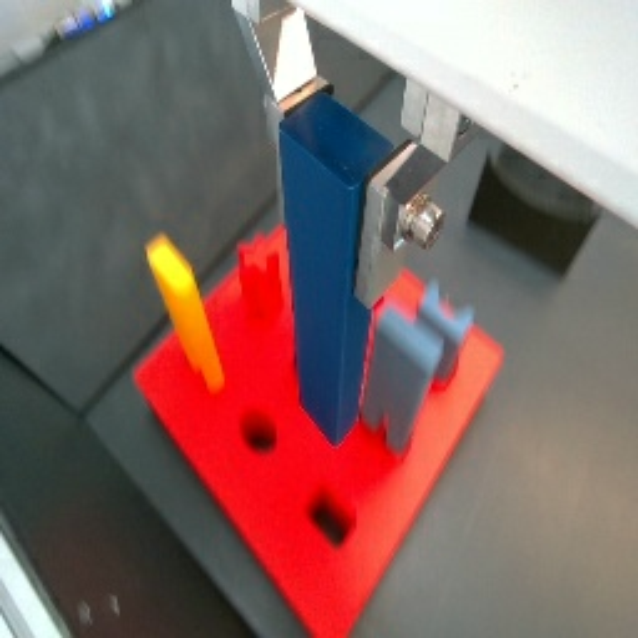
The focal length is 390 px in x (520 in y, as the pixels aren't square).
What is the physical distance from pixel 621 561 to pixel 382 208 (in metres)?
0.350

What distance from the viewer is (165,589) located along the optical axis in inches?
10.01

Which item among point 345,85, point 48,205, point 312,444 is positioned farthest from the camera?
point 345,85

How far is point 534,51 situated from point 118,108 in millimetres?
419

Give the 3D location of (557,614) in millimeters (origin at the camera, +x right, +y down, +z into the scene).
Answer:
(189, 169, 297)

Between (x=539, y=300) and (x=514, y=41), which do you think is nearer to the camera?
(x=514, y=41)

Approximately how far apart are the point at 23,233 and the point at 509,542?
465 millimetres

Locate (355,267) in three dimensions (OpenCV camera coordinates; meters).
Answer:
(0.015, -0.014, 0.136)

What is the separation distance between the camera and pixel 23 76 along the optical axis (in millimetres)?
348

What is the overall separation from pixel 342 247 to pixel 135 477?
301 millimetres

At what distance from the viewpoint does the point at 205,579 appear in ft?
0.991

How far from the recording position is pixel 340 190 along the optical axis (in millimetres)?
116

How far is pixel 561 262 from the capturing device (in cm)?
43.5

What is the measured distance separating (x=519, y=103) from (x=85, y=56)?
433 mm

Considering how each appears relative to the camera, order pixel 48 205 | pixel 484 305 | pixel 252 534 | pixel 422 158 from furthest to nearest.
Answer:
1. pixel 484 305
2. pixel 48 205
3. pixel 252 534
4. pixel 422 158

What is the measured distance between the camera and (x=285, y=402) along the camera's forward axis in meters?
0.324

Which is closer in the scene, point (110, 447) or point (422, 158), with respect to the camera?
point (422, 158)

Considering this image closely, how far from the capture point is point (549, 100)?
64mm

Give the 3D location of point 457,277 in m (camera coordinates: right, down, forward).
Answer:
(0.167, -0.038, 0.446)

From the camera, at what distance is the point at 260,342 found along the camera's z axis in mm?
350

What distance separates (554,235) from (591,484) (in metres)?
0.198

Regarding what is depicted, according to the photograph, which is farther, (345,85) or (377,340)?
(345,85)

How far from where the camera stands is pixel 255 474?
0.976 feet
